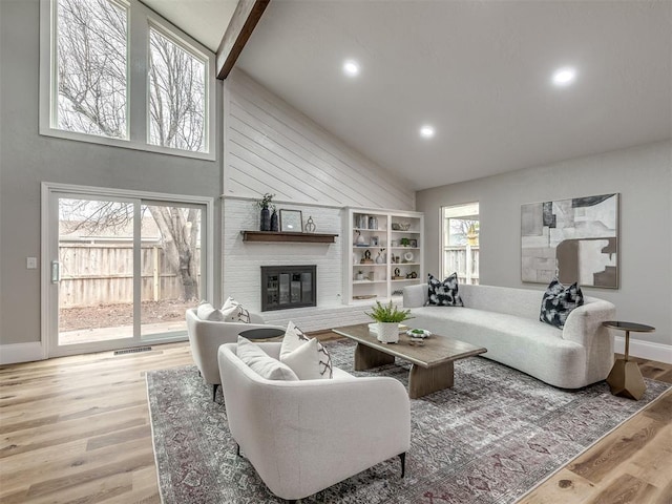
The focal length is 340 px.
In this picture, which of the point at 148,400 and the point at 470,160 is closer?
the point at 148,400

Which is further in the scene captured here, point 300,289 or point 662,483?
point 300,289

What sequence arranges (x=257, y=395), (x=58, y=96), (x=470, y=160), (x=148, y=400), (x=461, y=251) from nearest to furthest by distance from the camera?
(x=257, y=395)
(x=148, y=400)
(x=58, y=96)
(x=470, y=160)
(x=461, y=251)

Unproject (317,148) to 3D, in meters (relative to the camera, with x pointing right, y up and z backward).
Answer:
(-0.31, 1.75, -5.68)

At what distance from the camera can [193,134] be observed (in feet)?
16.0

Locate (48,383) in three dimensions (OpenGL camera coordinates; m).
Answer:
(-2.74, -1.26, -3.21)

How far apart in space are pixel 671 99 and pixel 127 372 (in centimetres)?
607

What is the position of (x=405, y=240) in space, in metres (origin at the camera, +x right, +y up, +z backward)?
(1.38, 0.22, -6.62)

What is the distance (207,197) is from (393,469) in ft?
13.5

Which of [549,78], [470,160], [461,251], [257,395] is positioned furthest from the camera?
[461,251]

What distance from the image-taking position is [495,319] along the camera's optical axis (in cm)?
390

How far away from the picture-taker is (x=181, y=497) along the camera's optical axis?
171 cm

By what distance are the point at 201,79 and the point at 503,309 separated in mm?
5348

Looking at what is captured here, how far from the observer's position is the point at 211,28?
14.8 feet

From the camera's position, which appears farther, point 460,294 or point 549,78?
point 460,294

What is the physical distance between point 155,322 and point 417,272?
4.72 meters

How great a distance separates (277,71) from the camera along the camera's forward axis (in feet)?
15.6

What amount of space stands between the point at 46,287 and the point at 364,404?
420 cm

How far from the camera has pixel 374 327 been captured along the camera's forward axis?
141 inches

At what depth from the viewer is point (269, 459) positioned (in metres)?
1.48

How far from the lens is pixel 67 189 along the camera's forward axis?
3.99m

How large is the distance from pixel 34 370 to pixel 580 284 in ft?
21.4

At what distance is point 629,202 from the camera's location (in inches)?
156
